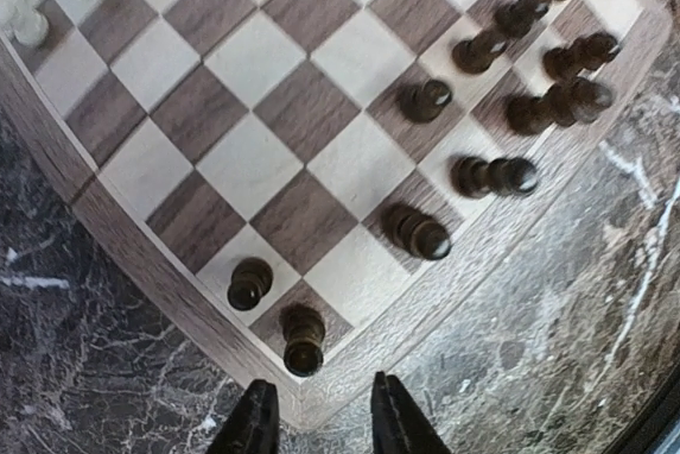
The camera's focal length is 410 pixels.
[request] Move the end effector until it points at the dark pawn at column 507, row 177 — how far in each direction, sideways and vertical? Answer in a sentence.
[reply] Move the gripper 0.05 metres to the right and 0.04 metres up.
[request] Specify the displacement of the fingertips to the board at column 205, row 105, resolved along the gripper's left-right, up-down and forward-back axes. Answer in a sentence.
[reply] It's 0.05 metres to the left, 0.05 metres up and 0.09 metres forward.
[request] What's the forward offset of the dark pawn at column 507, row 177 from the fingertips along the tool axis? Tell me briefly.
[reply] About 0.04 metres along the axis.
